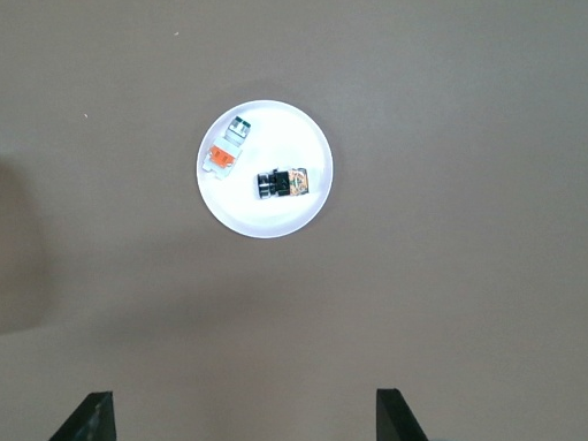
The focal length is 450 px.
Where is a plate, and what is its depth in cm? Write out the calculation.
Position in the image: (285, 139)
Opposite edges: (216, 120), (312, 216)
Size in the image = √((312 - 216)² + (216 - 120)²) = 136 px
Actual size ≈ 18.3 cm
Distance = focal length · actual size / size in the image = 450 · 18.3 / 136 = 60.6 cm
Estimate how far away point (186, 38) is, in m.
0.593
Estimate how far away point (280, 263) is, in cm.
63.8
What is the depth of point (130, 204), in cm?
63.1
